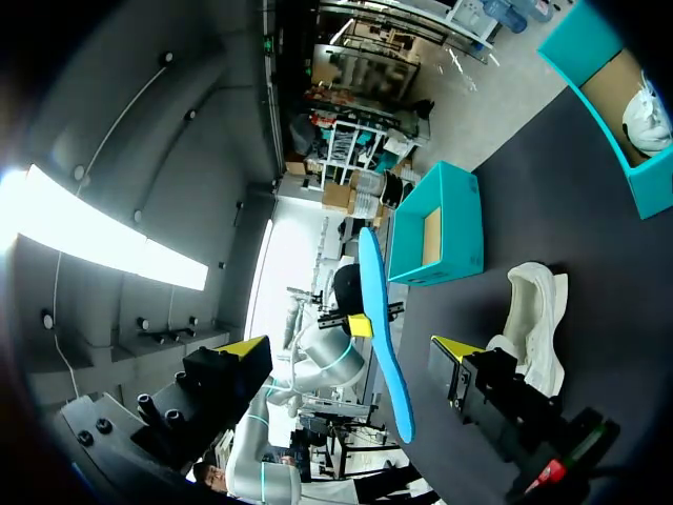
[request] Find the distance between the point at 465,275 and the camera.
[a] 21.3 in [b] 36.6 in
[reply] [a] 21.3 in
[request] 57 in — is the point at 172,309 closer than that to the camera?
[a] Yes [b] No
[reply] [b] No
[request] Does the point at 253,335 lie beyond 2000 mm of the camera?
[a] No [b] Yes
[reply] [b] Yes
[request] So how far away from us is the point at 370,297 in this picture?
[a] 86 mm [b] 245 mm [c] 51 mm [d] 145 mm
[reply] [b] 245 mm
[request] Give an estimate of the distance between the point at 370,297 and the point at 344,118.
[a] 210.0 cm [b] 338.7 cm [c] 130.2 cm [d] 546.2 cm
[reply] [b] 338.7 cm
